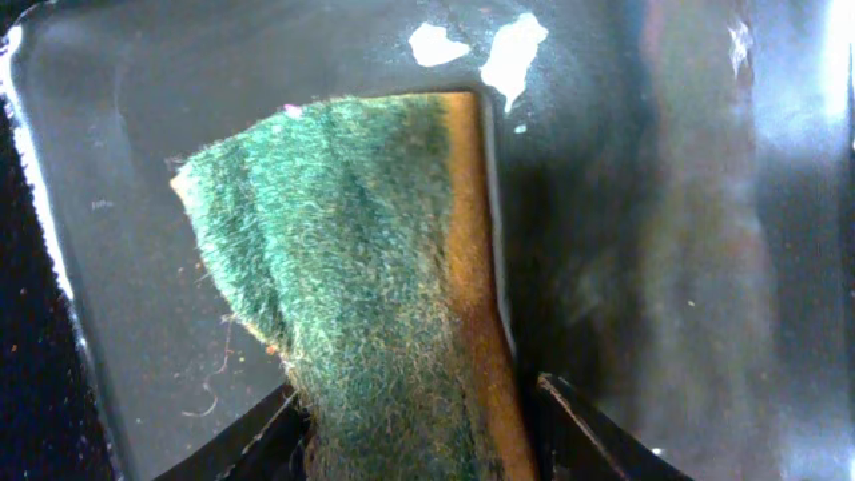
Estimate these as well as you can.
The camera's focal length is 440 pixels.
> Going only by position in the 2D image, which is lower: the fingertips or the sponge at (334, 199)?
the fingertips
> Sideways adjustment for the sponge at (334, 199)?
left by 1.6 cm
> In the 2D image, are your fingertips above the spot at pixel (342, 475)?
yes
